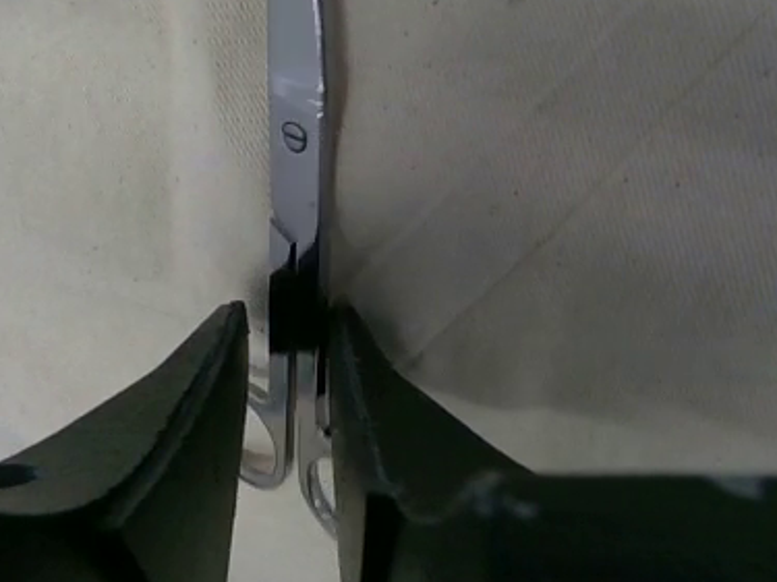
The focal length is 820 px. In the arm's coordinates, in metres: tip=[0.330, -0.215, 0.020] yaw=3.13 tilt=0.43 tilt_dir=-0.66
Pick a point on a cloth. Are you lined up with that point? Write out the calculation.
Cloth: at (662, 170)
Where the gripper would land: (291, 319)
Error right in the picture: about 0.054 m
Error up in the picture: about 0.046 m
Picture right, in the arm's axes = (cos(yaw), sin(yaw)) = (cos(3.13), sin(3.13)) = (-1.000, 0.012)
Picture up, in the arm's axes = (-sin(yaw), cos(yaw)) = (-0.012, -1.000)
Move = error right * picture right + error up * picture up = 0.054 * (-1.000, 0.012) + 0.046 * (-0.012, -1.000) = (-0.055, -0.045) m
Target = tip + move = (0.330, -0.215) + (-0.055, -0.045) = (0.275, -0.260) m
Distance to move = sqrt((-0.055)^2 + (-0.045)^2) = 0.071 m
Lined up (within 0.02 m)? 0.071 >= 0.02, so no
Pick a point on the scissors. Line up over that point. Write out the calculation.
Scissors: at (293, 404)
Where the gripper would land: (291, 319)
Error right in the picture: about 0.000 m
Error up in the picture: about -0.021 m
Picture right, in the arm's axes = (cos(yaw), sin(yaw)) = (cos(3.13), sin(3.13)) = (-1.000, 0.012)
Picture up, in the arm's axes = (-sin(yaw), cos(yaw)) = (-0.012, -1.000)
Move = error right * picture right + error up * picture up = 0.000 * (-1.000, 0.012) + (-0.021) * (-0.012, -1.000) = (0.000, 0.021) m
Target = tip + move = (0.330, -0.215) + (0.000, 0.021) = (0.330, -0.194) m
Distance to move = sqrt(0.000^2 + 0.021^2) = 0.021 m
Lined up to begin with (within 0.02 m)? 0.021 >= 0.02, so no
